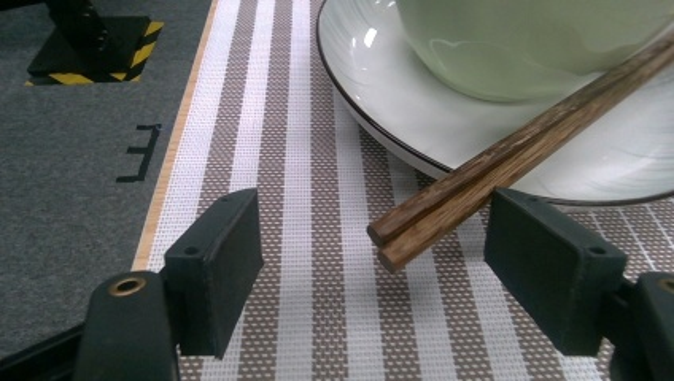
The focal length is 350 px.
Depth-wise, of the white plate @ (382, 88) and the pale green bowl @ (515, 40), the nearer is the pale green bowl.
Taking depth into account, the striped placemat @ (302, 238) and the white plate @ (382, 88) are 8.4 centimetres apart.
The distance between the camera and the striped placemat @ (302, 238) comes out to 13.0 centimetres.
